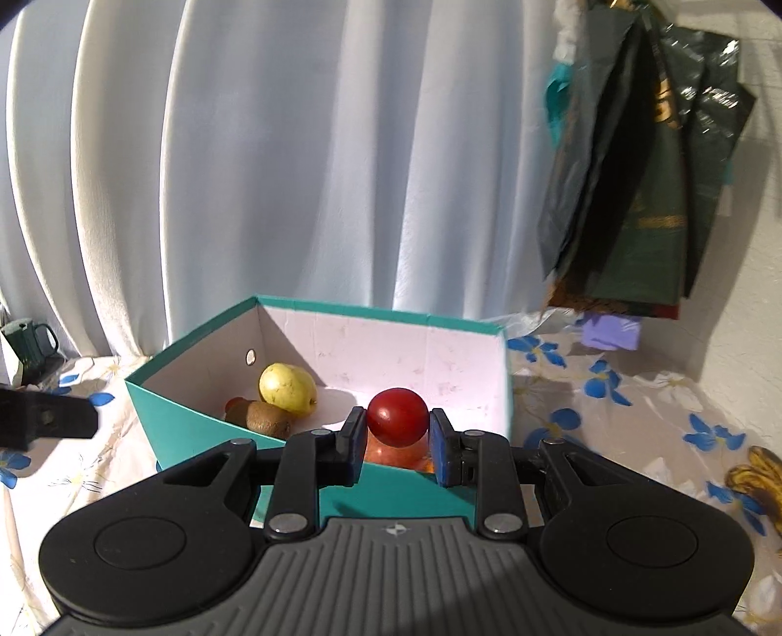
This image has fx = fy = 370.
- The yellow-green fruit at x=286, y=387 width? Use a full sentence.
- The true width of the yellow-green fruit at x=286, y=387 is 61mm.
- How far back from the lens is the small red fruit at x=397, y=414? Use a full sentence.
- Along the camera's viewing axis, the small red fruit at x=397, y=414 is 134mm out.
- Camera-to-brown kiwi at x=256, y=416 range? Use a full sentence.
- The range from the camera to the brown kiwi at x=256, y=416 is 318mm.
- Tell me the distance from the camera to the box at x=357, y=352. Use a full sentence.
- The range from the camera to the box at x=357, y=352 is 404mm.
